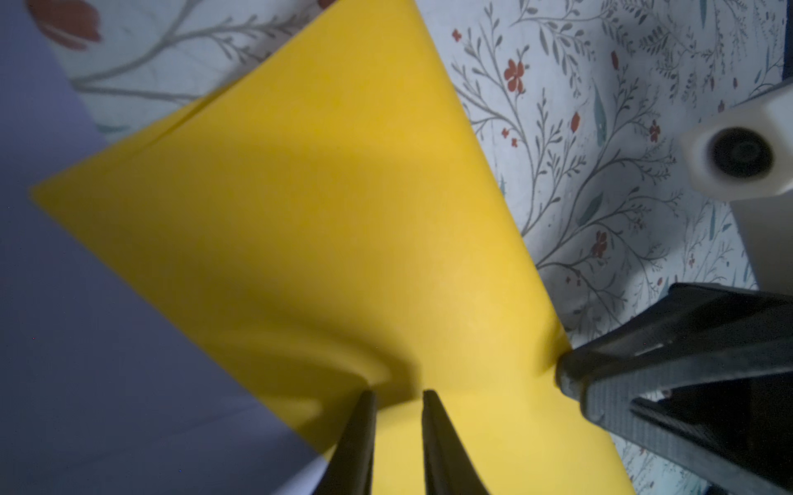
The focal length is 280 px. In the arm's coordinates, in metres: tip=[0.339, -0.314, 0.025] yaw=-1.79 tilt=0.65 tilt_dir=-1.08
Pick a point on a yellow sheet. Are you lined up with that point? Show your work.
Yellow sheet: at (301, 215)
Going straight down, the gripper lands at: (395, 402)
Error right in the image ≈ -0.031 m
Error up in the image ≈ 0.060 m
Image right, in the arm's axes = (cos(yaw), sin(yaw)) = (cos(-1.79), sin(-1.79)) = (-0.217, -0.976)
Image up, in the arm's axes = (-sin(yaw), cos(yaw)) = (0.976, -0.217)
Move = error right · image right + error up · image up = -0.031 · (-0.217, -0.976) + 0.060 · (0.976, -0.217) = (0.065, 0.017) m
New position = tip + move = (0.339, -0.314) + (0.065, 0.017) = (0.404, -0.297) m
Distance to move = √(0.065² + 0.017²) = 0.067 m
Lined up (within 0.02 m)? 0.067 ≥ 0.02, so no
